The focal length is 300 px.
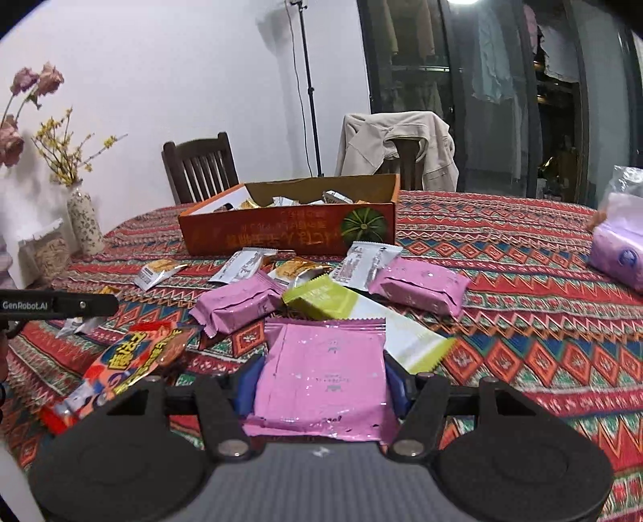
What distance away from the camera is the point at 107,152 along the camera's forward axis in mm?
665

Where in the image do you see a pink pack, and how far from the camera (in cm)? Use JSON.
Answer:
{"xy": [324, 374], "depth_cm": 11.9}

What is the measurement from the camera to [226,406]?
0.07m

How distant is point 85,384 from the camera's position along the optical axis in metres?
0.17

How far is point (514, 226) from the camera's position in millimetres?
428

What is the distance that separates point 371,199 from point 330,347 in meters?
0.46

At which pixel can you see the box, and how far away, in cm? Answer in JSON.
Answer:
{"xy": [281, 235], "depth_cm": 39.0}

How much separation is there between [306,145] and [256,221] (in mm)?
1745

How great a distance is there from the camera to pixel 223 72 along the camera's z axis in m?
1.11

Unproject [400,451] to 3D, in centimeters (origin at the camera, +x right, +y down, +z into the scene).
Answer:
(1.6, 3.4, 5.5)

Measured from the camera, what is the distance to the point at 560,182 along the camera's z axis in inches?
97.08

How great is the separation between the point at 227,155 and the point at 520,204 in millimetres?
1172

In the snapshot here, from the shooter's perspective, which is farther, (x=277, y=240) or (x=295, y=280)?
(x=277, y=240)

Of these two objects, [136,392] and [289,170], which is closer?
[136,392]

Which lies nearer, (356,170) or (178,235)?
(178,235)

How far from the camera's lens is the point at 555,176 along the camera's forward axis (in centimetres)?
249.9

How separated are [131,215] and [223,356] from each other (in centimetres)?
83.6

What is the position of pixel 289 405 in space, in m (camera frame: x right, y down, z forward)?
(-0.012, 0.043, 0.105)

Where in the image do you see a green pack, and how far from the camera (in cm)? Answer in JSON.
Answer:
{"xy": [322, 299], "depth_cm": 26.1}

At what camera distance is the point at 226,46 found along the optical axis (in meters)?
1.08
